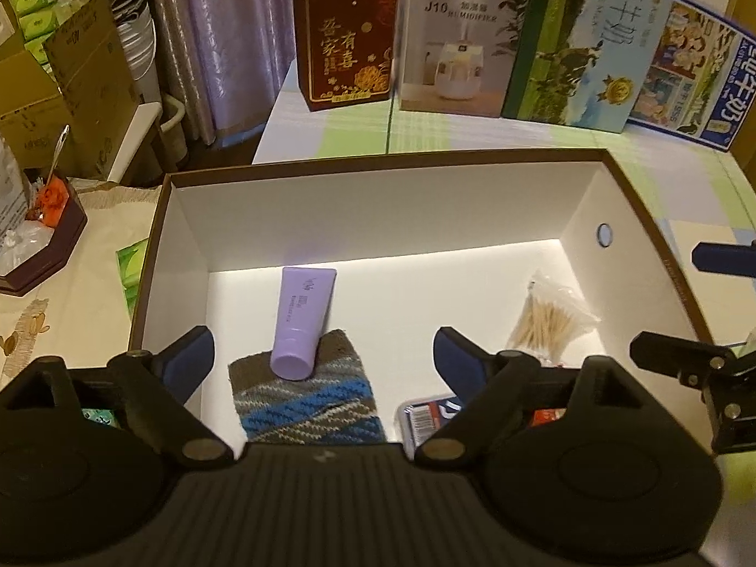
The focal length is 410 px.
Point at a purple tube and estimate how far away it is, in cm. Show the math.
Location: (302, 319)
Edge pixels: (276, 320), (325, 326)
Size in pixels = √((325 - 276)² + (326 - 320)²) = 49 px
Real size ≈ 3.5 cm
Depth = focal length × real size / size in pixels = 410 × 3.5 / 49 = 29.3 cm
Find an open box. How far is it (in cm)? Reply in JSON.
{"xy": [663, 268], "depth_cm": 20.9}
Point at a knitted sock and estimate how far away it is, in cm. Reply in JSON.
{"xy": [308, 398], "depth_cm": 25.0}
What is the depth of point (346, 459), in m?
0.060
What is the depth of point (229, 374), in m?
0.269
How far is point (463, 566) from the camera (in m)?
0.035
